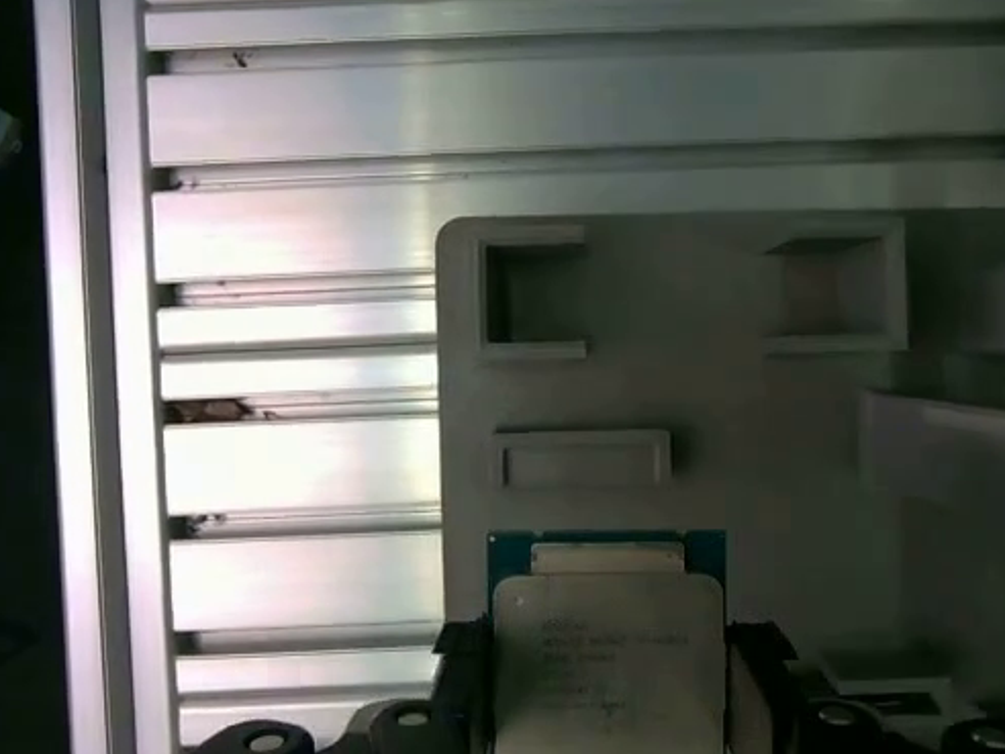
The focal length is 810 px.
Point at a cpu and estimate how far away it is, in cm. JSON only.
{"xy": [601, 673], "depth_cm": 14.3}
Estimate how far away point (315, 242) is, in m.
0.274
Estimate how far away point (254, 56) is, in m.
0.275
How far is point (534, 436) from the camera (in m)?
0.257
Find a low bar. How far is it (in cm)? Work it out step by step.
Location: (585, 456)
Opposite edges: (499, 458), (671, 458)
Apparent size = 671 - 499 = 172 px
True size ≈ 5.5 cm
Depth = focal length · true size / apparent size = 810 · 5.5 / 172 = 25.9 cm
